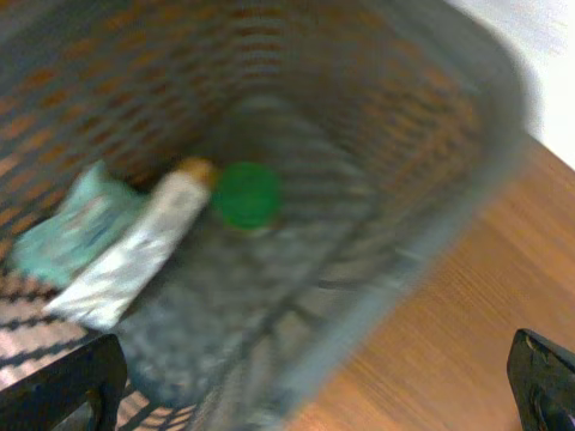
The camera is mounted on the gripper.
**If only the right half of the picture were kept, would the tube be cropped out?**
yes

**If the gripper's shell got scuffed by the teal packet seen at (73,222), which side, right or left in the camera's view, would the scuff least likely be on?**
right

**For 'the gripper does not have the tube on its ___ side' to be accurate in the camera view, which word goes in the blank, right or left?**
right

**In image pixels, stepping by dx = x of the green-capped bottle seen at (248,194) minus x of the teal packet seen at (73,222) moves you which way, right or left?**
right

